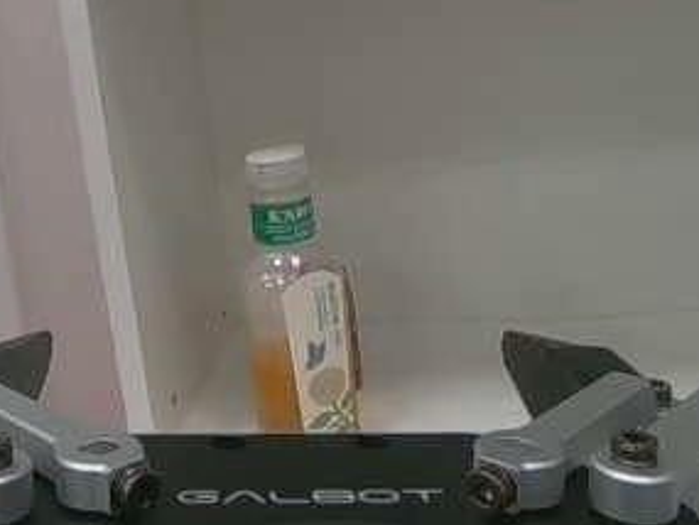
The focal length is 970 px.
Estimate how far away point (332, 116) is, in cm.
81.2
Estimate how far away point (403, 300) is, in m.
0.831
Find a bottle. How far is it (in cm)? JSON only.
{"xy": [300, 293], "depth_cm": 60.8}
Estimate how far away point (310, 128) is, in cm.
80.4
